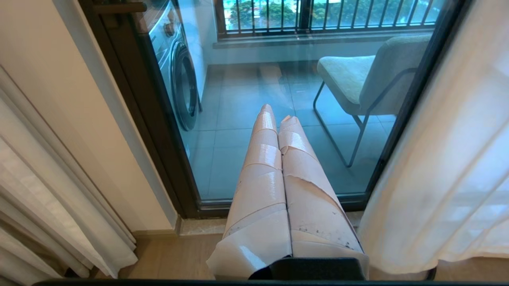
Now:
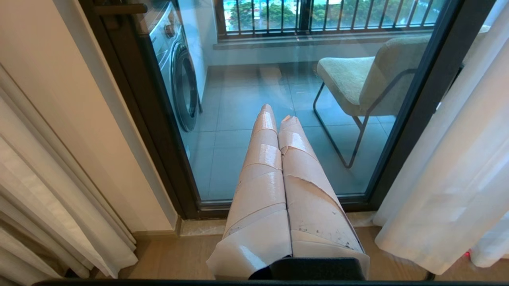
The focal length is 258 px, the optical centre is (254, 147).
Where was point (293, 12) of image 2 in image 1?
[293, 11]
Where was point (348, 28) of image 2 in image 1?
[348, 26]
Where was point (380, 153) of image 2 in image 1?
[380, 153]
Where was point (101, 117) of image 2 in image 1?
[100, 116]
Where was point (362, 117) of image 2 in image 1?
[362, 116]
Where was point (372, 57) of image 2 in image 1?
[372, 56]
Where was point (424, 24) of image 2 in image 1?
[424, 22]
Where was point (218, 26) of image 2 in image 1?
[218, 25]
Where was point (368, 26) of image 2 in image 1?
[368, 25]
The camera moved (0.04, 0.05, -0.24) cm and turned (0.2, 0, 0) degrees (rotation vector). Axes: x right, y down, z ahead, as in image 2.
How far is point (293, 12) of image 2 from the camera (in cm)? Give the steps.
In image 1: (293, 11)
Lens distortion: small
With the camera's turn undone = (293, 11) rotated by (-0.2, 0, 0) degrees = (293, 12)
Disparity in x = 293 - 293 = 0 px, too small to triangulate
Depth by eye: about 69.6 cm
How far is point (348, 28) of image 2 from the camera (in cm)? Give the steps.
In image 1: (348, 26)
Lens distortion: small
With the camera's turn undone = (348, 26) rotated by (-0.2, 0, 0) degrees = (348, 27)
Disparity in y = 27 - 28 = -1 px, too small to triangulate
Depth by eye: about 72.6 cm
